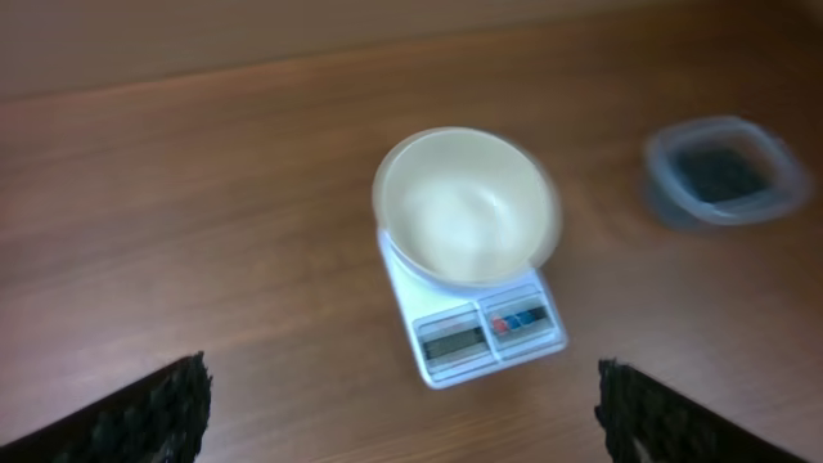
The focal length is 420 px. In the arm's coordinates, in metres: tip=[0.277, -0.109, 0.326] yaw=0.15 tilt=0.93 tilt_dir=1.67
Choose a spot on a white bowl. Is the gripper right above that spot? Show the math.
White bowl: at (467, 203)
Spot straight below the gripper: (388, 428)
Gap right in the picture: about 0.080 m
Gap up in the picture: about 0.224 m
Picture right, in the arm's axes = (cos(yaw), sin(yaw)) = (cos(0.15), sin(0.15)) = (0.989, 0.149)
Picture up, in the arm's axes = (-sin(yaw), cos(yaw)) = (-0.149, 0.989)
Move = gap right * picture right + gap up * picture up = 0.080 * (0.989, 0.149) + 0.224 * (-0.149, 0.989) = (0.046, 0.233) m
Goal = tip + move = (0.277, -0.109) + (0.046, 0.233) = (0.323, 0.124) m
Length of the move = sqrt(0.046^2 + 0.233^2) = 0.237 m
Lined up (within 0.02 m)? 0.237 >= 0.02, so no
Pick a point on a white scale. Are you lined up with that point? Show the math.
White scale: at (481, 329)
Spot straight below the gripper: (388, 428)
Gap right in the picture: about 0.092 m
Gap up in the picture: about 0.091 m
Picture right, in the arm's axes = (cos(yaw), sin(yaw)) = (cos(0.15), sin(0.15)) = (0.989, 0.149)
Picture up, in the arm's axes = (-sin(yaw), cos(yaw)) = (-0.149, 0.989)
Move = gap right * picture right + gap up * picture up = 0.092 * (0.989, 0.149) + 0.091 * (-0.149, 0.989) = (0.077, 0.104) m
Goal = tip + move = (0.277, -0.109) + (0.077, 0.104) = (0.354, -0.005) m
Length of the move = sqrt(0.077^2 + 0.104^2) = 0.129 m
Lined up (within 0.02 m)? 0.129 >= 0.02, so no
